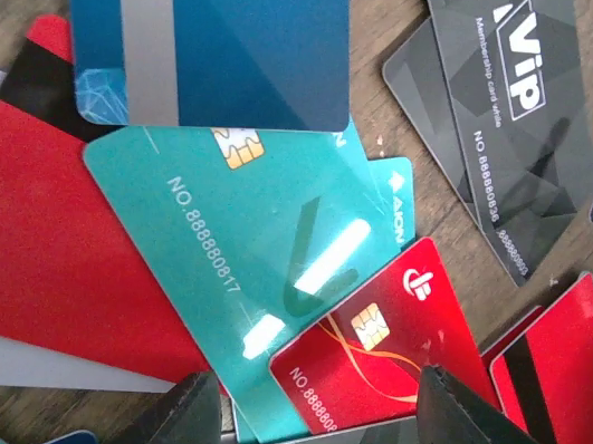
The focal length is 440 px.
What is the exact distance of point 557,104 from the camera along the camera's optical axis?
0.129 metres

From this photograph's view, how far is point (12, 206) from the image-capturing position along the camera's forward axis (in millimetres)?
75

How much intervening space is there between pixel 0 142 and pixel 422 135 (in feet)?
0.290

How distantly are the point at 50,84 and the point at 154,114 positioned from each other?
17mm

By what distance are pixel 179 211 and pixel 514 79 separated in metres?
0.097

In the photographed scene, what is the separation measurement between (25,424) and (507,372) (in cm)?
12.9

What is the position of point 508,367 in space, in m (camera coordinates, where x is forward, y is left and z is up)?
(0.134, -0.068, -0.046)

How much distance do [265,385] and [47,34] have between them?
3.15 inches

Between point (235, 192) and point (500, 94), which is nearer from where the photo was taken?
point (235, 192)

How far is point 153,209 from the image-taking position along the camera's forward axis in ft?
0.276

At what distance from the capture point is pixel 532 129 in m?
0.126

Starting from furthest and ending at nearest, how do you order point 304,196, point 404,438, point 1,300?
point 404,438
point 304,196
point 1,300

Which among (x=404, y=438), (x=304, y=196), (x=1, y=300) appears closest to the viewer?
(x=1, y=300)

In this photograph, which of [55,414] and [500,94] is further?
[500,94]

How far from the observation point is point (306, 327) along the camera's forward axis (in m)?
0.101

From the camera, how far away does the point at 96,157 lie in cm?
7.9

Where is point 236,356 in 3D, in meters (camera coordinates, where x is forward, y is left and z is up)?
(0.095, 0.013, -0.029)

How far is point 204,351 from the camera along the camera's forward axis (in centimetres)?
9.2

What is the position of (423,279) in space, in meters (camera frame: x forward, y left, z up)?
(0.114, -0.034, -0.015)

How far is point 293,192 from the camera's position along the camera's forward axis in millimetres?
96

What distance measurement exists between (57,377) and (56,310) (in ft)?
0.043

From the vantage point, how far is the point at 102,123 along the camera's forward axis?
0.257ft

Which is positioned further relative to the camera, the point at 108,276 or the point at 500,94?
the point at 500,94
